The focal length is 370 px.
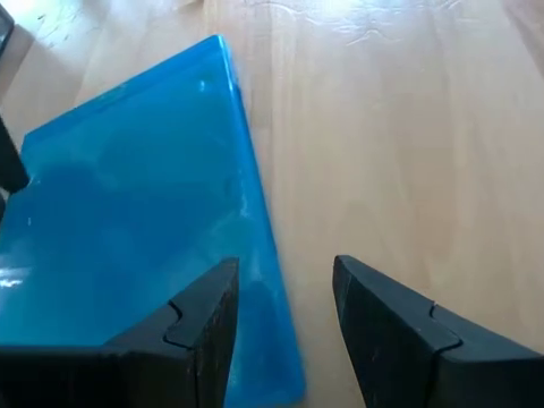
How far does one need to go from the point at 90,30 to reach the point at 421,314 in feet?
1.067

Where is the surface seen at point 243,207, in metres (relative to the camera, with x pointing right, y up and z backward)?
(-0.012, -0.002, -0.144)

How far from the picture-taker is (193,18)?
23.7 centimetres

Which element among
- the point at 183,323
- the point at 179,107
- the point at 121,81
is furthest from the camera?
the point at 121,81

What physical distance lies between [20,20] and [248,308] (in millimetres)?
423

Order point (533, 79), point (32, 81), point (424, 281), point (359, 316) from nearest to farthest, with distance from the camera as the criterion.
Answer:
point (359, 316) → point (424, 281) → point (533, 79) → point (32, 81)

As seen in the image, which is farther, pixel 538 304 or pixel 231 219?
pixel 231 219

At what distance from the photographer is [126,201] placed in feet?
0.549

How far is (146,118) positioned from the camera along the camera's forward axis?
0.632ft

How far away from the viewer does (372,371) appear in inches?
3.17

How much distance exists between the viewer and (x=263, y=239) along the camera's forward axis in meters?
0.134

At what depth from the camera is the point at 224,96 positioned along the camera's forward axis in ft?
0.590

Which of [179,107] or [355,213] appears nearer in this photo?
[355,213]

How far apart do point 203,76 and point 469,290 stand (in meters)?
0.156

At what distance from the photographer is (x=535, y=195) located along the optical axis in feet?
0.376

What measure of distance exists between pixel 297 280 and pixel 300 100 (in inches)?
3.29

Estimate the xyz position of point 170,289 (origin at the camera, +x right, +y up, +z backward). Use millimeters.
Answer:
(-39, -32, -136)

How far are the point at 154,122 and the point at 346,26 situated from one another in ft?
0.351

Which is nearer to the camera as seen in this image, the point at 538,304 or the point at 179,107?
the point at 538,304

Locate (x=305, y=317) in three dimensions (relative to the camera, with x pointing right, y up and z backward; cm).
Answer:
(1.0, -3.6, -11.8)

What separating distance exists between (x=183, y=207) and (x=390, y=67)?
0.347 feet

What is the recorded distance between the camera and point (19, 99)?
0.273 m

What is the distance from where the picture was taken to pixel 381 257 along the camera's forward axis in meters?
0.120
